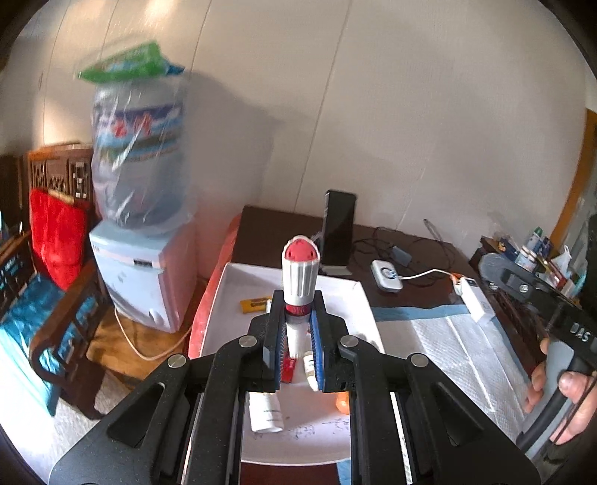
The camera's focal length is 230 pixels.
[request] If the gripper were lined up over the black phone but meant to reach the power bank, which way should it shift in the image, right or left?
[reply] right
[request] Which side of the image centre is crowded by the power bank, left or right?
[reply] right
